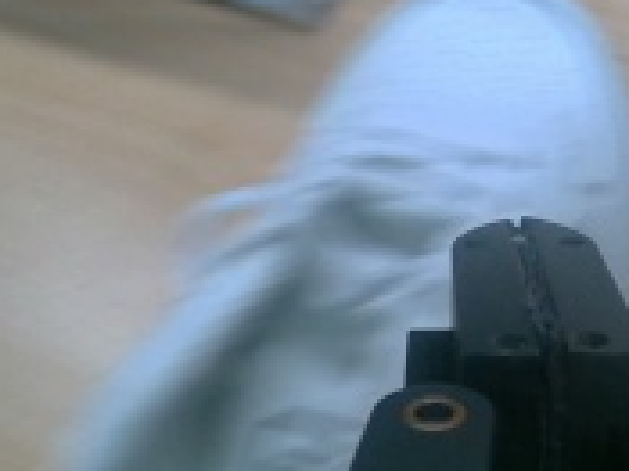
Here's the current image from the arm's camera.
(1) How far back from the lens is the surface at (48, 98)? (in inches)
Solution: 12.3
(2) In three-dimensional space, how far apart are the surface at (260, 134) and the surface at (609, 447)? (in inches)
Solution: 8.7
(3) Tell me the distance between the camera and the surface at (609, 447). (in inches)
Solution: 3.0
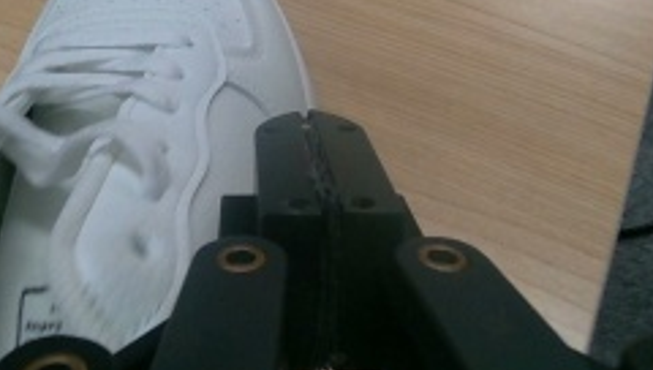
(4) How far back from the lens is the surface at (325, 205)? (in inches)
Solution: 3.4
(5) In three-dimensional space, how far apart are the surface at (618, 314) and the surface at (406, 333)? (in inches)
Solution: 33.7
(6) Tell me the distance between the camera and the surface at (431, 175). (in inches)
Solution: 8.6
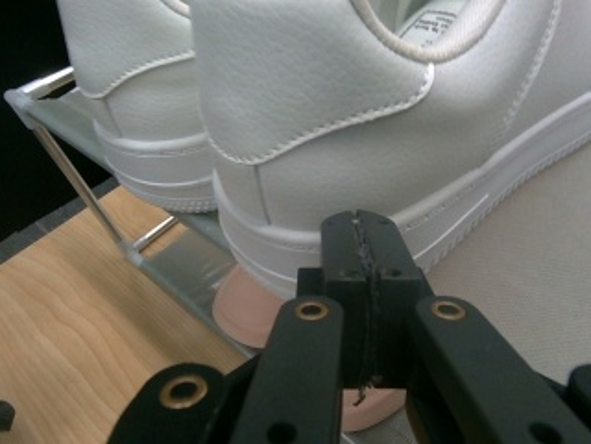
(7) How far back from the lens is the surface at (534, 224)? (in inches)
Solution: 6.4
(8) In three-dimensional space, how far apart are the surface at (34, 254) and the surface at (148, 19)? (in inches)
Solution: 16.8
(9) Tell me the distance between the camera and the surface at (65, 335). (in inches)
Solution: 15.0
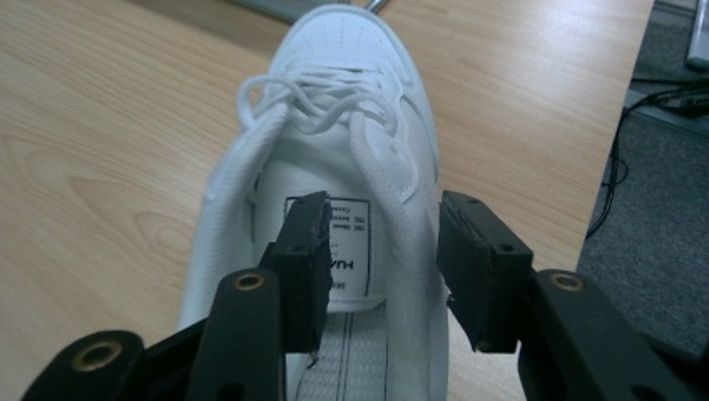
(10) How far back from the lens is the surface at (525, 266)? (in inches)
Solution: 2.9
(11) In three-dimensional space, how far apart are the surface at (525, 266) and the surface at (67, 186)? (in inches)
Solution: 10.5
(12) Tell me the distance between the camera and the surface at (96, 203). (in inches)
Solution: 8.7
